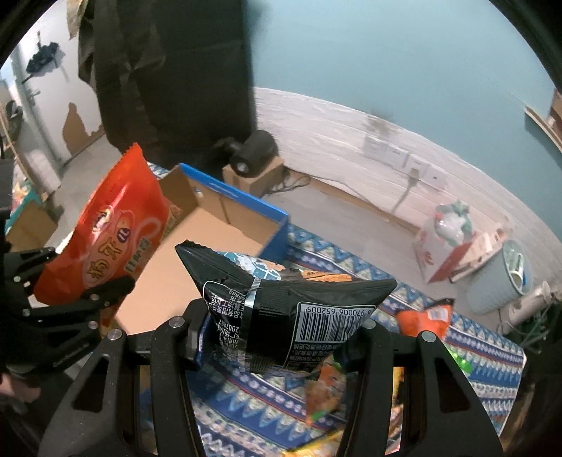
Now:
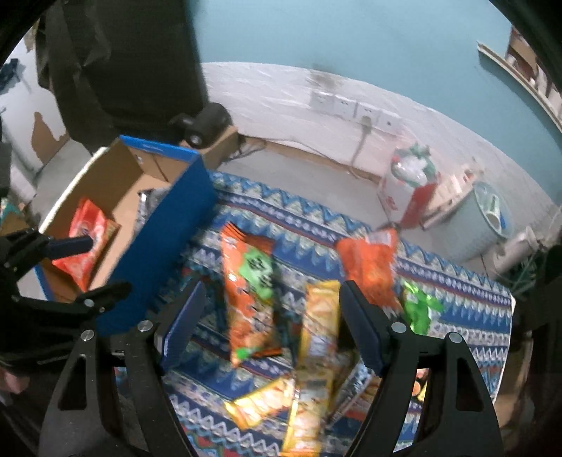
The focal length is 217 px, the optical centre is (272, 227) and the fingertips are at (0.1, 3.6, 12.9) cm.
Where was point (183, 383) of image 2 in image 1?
[241, 434]
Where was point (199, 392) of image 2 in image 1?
[256, 442]
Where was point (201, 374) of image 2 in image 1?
[261, 428]
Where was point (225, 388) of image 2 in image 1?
[283, 439]
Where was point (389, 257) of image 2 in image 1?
[444, 331]
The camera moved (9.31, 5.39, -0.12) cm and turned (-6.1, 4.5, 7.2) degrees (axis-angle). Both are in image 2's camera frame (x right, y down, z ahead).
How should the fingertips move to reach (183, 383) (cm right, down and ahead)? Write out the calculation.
In image 1: (241, 434)
Lens distortion: too large to triangulate
Estimated depth ≈ 21.1 cm
Right of the camera ≈ -11.5 cm
Down from the camera ≈ 20.2 cm
From the fingertips = (right, down, depth) - fingertips = (-11.5, 20.2, 21.1) - (0.1, 3.6, 12.9) = (-11.6, 16.6, 8.2) cm
Between the fingers? no
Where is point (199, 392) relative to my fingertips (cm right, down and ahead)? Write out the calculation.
In image 1: (256, 442)
Lens distortion: too large to triangulate
Estimated depth ≈ 20.9 cm
Right of the camera ≈ -9.4 cm
Down from the camera ≈ 21.3 cm
From the fingertips = (right, down, depth) - fingertips = (-9.4, 21.3, 20.9) - (0.1, 3.6, 12.9) = (-9.5, 17.7, 8.0) cm
Between the fingers? no
